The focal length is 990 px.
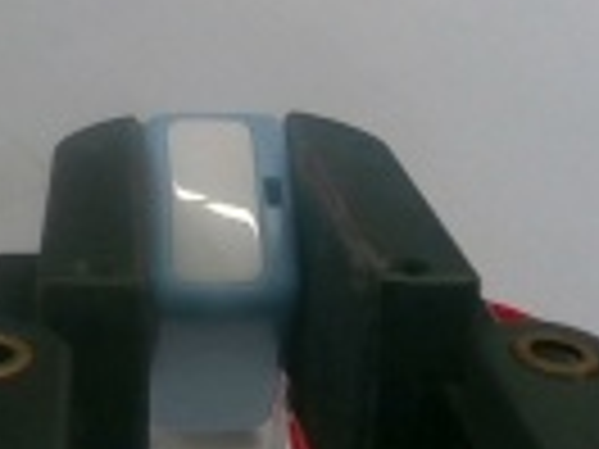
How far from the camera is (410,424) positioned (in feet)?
0.258

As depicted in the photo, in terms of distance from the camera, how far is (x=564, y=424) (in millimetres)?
68

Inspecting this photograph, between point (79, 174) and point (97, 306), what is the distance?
0.73 inches

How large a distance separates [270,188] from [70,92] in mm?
290

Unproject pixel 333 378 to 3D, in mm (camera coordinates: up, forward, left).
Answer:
(-12, 82, -2)

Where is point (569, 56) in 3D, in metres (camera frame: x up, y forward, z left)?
(0.062, 0.378, -0.096)

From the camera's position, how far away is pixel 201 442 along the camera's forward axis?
0.101 meters

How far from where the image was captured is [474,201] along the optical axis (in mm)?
318

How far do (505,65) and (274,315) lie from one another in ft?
0.996

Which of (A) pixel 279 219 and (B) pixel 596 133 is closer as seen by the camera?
(A) pixel 279 219

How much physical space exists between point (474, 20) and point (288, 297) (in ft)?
1.080

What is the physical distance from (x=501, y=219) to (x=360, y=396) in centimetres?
24.0

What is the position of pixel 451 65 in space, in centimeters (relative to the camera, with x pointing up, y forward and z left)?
(5.9, 37.5, -5.4)

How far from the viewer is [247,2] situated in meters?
0.413

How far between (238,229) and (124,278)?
0.018 metres

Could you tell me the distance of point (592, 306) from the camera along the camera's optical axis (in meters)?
0.285

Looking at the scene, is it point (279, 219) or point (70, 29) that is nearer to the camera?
point (279, 219)

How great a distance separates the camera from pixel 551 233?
306 mm

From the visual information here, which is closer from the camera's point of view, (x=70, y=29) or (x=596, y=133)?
(x=596, y=133)

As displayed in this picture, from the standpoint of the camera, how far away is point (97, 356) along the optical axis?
0.074 meters

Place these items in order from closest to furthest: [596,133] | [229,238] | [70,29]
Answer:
[229,238]
[596,133]
[70,29]

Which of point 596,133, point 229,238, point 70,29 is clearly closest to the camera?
point 229,238

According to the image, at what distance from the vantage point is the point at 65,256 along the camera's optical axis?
76mm
